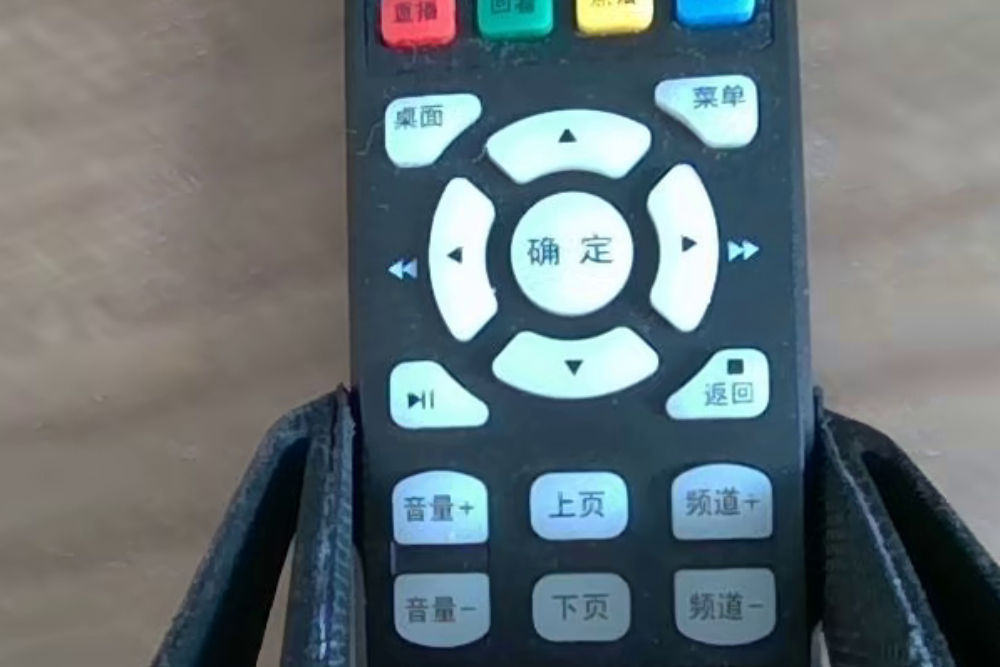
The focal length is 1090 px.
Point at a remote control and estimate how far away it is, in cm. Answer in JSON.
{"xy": [572, 32], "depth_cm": 10.1}
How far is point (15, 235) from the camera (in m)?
0.142
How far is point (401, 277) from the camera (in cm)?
10.3
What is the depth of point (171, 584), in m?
0.141
